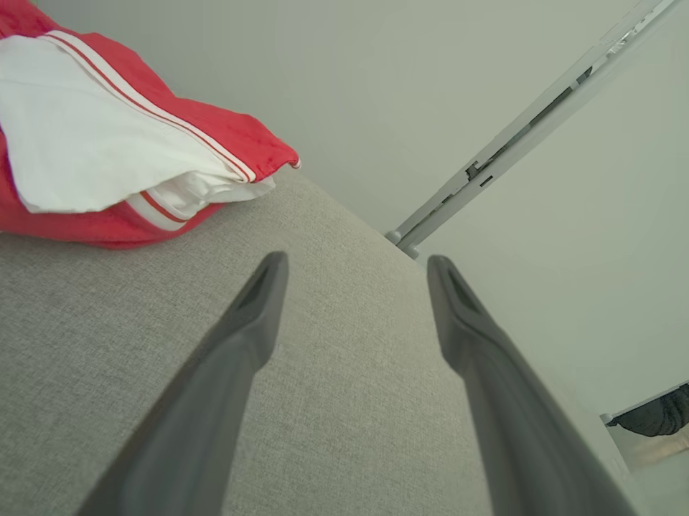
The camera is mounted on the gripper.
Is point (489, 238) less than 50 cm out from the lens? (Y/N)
N.
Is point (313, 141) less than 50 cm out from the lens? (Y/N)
N.
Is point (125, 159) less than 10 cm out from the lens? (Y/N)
N.
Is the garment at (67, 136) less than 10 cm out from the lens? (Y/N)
N.
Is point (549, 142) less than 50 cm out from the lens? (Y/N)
N.
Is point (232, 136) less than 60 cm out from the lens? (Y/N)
Y.
